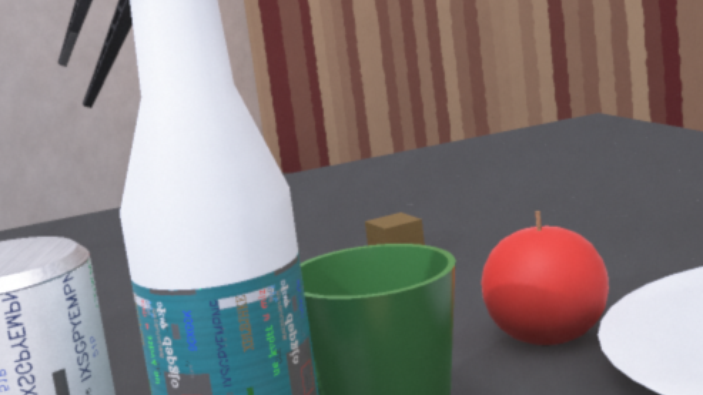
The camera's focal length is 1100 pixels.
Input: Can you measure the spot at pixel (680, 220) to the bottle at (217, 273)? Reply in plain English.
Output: Straight-line distance, the spot at pixel (680, 220) to the bottle at (217, 273): 0.50 m.
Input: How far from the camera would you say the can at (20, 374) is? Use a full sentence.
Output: The can at (20, 374) is at a depth of 0.38 m.
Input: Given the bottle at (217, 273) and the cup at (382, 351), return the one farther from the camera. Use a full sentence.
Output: Of the bottle at (217, 273) and the cup at (382, 351), the one sitting further away is the cup.
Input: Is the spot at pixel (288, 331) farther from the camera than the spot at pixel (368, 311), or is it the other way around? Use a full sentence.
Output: Comparing how far the spot at pixel (288, 331) and the spot at pixel (368, 311) are from the camera, the farther is the spot at pixel (368, 311).
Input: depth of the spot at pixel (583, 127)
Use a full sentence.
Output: The image puts the spot at pixel (583, 127) at a depth of 1.15 m.
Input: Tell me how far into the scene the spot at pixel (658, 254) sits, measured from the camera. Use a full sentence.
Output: From the lens, the spot at pixel (658, 254) is about 0.71 m away.
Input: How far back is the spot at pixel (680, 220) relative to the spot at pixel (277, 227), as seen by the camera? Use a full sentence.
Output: From the camera, the spot at pixel (680, 220) is more distant than the spot at pixel (277, 227) by 0.40 m.
